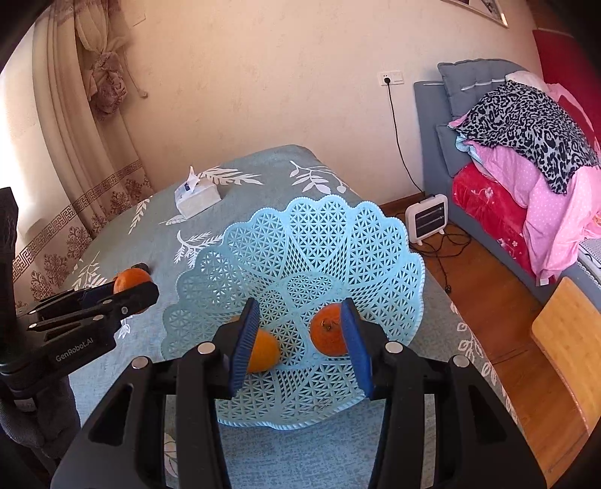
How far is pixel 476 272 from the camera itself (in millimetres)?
934

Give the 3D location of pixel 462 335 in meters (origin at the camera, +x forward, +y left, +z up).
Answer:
(0.141, -0.133, -0.071)

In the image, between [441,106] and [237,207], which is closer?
[237,207]

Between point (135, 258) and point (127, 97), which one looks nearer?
point (135, 258)

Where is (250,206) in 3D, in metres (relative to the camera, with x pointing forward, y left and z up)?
(0.405, 0.085, 0.072)

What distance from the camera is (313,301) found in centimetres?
20.5

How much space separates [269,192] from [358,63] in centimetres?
114.6

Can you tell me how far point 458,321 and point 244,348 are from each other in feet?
0.560

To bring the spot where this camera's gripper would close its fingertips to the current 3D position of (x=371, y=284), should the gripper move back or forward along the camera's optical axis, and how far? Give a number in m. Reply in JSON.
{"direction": "forward", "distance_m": 0.054}

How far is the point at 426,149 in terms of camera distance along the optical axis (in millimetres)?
1240

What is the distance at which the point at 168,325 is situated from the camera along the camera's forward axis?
0.169 metres

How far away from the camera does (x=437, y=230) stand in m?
1.211

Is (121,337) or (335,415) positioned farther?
(121,337)

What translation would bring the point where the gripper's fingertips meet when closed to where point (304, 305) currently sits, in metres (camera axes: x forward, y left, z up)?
(0.076, -0.005, -0.017)

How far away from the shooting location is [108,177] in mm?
715

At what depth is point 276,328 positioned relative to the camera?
0.195m

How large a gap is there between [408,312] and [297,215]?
0.160 metres

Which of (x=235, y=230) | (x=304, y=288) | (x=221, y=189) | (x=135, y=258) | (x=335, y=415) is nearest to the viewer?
(x=335, y=415)

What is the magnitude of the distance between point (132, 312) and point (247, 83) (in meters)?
1.229

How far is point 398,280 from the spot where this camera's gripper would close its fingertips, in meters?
0.076

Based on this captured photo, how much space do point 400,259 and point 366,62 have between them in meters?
1.375

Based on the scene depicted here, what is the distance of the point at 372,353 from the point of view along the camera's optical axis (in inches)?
2.93

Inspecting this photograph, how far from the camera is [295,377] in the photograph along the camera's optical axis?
0.495ft

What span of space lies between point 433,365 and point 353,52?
4.762 feet

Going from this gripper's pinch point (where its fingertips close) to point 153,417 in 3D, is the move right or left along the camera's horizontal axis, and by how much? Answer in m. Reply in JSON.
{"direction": "left", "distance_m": 0.047}

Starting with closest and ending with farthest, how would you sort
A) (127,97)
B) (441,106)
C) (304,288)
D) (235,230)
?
(304,288) < (235,230) < (127,97) < (441,106)

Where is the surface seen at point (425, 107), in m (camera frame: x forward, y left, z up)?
(1.079, -0.790, 0.861)
